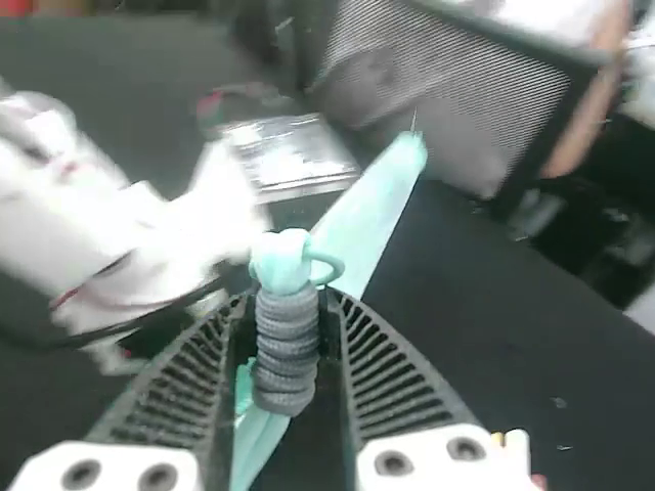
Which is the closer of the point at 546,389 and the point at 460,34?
the point at 546,389

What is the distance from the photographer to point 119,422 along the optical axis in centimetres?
7.9

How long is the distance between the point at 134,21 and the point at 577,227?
1467 mm

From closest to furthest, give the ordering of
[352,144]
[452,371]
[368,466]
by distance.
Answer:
[368,466]
[452,371]
[352,144]

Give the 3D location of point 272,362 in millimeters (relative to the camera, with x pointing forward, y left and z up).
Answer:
(112, 12, -30)

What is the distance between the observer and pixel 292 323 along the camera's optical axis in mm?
109

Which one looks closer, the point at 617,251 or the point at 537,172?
the point at 537,172

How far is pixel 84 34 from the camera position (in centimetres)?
55.6

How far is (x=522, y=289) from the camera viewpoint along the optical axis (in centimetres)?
41.8

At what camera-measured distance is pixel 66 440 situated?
0.736 feet

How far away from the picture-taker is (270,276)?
0.109 meters

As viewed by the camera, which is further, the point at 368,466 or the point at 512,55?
the point at 512,55

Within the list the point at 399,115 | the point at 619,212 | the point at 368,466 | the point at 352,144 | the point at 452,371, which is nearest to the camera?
the point at 368,466

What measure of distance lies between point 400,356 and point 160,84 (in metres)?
0.500

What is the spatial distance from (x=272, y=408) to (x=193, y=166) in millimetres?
337

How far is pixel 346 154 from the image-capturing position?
51.0cm

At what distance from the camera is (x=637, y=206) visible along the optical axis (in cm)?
140.6

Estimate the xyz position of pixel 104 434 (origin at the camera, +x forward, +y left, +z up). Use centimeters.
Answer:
(7.6, 3.5, -3.2)

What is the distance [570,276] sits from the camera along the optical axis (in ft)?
1.491

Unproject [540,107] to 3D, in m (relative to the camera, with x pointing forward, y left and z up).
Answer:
(0.561, -0.263, 0.157)

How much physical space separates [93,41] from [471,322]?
520mm

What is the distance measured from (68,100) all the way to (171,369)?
434mm
